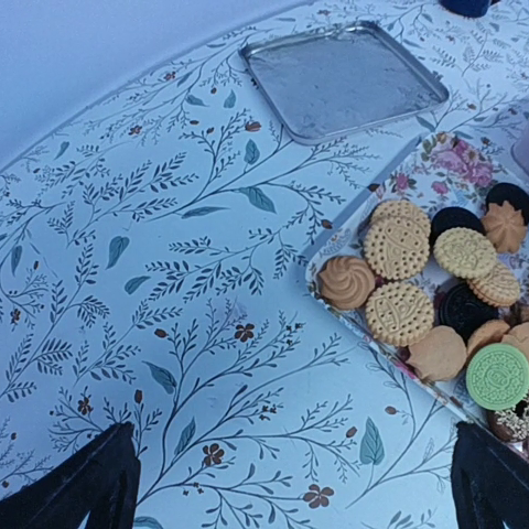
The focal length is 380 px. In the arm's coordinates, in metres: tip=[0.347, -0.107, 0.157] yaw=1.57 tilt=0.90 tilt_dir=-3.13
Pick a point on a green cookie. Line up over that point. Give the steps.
Green cookie: pixel (498, 377)
Spot straight below the gripper: (299, 437)
Error right in the picture ≈ 0.129 m
Error up in the picture ≈ 0.028 m
Picture right, in the arm's axes = (cos(yaw), sin(yaw)) = (cos(1.57), sin(1.57)) = (0.001, 1.000)
Picture up, in the arm's axes = (-sin(yaw), cos(yaw)) = (-1.000, 0.001)
Move = error right × picture right + error up × picture up = 0.129 × (0.001, 1.000) + 0.028 × (-1.000, 0.001) = (-0.028, 0.129) m
New position = tip + move = (0.347, -0.107) + (-0.028, 0.129) = (0.319, 0.022) m
Length of the move = √((-0.028)² + 0.129²) = 0.132 m
Already lined up (within 0.02 m)? 0.132 ≥ 0.02, so no
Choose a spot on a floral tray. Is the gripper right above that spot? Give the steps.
Floral tray: pixel (444, 173)
Spot straight below the gripper: (299, 437)
Error right in the picture ≈ 0.135 m
Error up in the picture ≈ 0.214 m
Picture right, in the arm's axes = (cos(yaw), sin(yaw)) = (cos(1.57), sin(1.57)) = (0.001, 1.000)
Picture up, in the arm's axes = (-sin(yaw), cos(yaw)) = (-1.000, 0.001)
Move = error right × picture right + error up × picture up = 0.135 × (0.001, 1.000) + 0.214 × (-1.000, 0.001) = (-0.214, 0.135) m
New position = tip + move = (0.347, -0.107) + (-0.214, 0.135) = (0.133, 0.028) m
Length of the move = √((-0.214)² + 0.135²) = 0.253 m
Lined up (within 0.02 m)? 0.253 ≥ 0.02, so no
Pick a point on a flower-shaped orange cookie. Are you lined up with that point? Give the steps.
Flower-shaped orange cookie: pixel (503, 220)
Spot straight below the gripper: (299, 437)
Error right in the picture ≈ 0.167 m
Error up in the picture ≈ 0.152 m
Picture right, in the arm's axes = (cos(yaw), sin(yaw)) = (cos(1.57), sin(1.57)) = (0.001, 1.000)
Picture up, in the arm's axes = (-sin(yaw), cos(yaw)) = (-1.000, 0.001)
Move = error right × picture right + error up × picture up = 0.167 × (0.001, 1.000) + 0.152 × (-1.000, 0.001) = (-0.152, 0.167) m
New position = tip + move = (0.347, -0.107) + (-0.152, 0.167) = (0.195, 0.060) m
Length of the move = √((-0.152)² + 0.167²) = 0.226 m
Lined up (within 0.02 m)? 0.226 ≥ 0.02, so no
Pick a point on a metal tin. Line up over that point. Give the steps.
Metal tin: pixel (338, 82)
Spot straight below the gripper: (299, 437)
Error right in the picture ≈ 0.047 m
Error up in the picture ≈ 0.344 m
Picture right, in the arm's axes = (cos(yaw), sin(yaw)) = (cos(1.57), sin(1.57)) = (0.001, 1.000)
Picture up, in the arm's axes = (-sin(yaw), cos(yaw)) = (-1.000, 0.001)
Move = error right × picture right + error up × picture up = 0.047 × (0.001, 1.000) + 0.344 × (-1.000, 0.001) = (-0.344, 0.047) m
New position = tip + move = (0.347, -0.107) + (-0.344, 0.047) = (0.003, -0.060) m
Length of the move = √((-0.344)² + 0.047²) = 0.347 m
Already lined up (within 0.02 m)? 0.347 ≥ 0.02, so no
